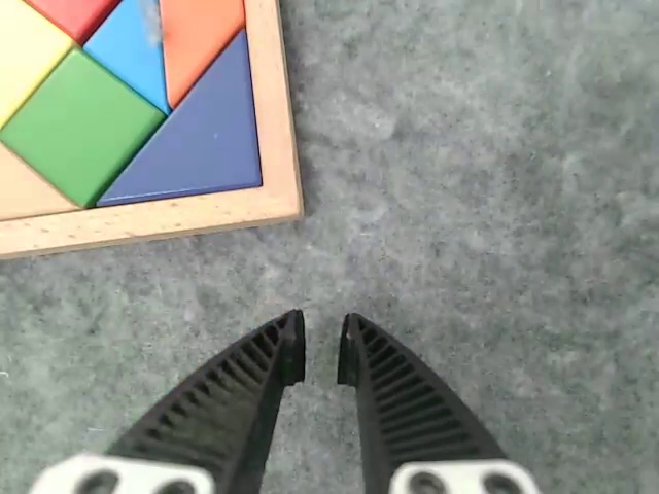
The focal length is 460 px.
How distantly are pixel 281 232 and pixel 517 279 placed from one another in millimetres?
71

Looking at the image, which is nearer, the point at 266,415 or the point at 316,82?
the point at 266,415

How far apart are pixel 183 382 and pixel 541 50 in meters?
0.136

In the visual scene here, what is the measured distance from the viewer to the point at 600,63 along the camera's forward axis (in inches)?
5.52

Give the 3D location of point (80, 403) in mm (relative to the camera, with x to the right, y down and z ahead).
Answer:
(-76, 46, 136)

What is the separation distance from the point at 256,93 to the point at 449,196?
0.210 feet

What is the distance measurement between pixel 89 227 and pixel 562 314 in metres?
0.138

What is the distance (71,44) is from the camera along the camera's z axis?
0.137m

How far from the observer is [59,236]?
0.134 metres

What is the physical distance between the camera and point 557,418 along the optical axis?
0.131 meters

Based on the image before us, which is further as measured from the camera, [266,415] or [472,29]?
[472,29]

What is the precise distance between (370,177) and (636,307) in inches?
3.34

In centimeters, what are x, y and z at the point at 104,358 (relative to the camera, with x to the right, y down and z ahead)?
(-6.9, 3.3, 13.7)

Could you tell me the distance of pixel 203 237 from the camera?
141 mm

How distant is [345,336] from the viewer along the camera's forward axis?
123 mm

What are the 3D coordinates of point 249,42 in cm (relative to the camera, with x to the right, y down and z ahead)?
(-2.6, -6.0, 13.7)

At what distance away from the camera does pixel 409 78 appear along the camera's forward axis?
5.64 inches

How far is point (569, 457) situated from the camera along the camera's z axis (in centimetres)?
13.0

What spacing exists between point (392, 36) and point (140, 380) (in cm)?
12.9

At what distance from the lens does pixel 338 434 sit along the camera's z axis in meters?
0.133
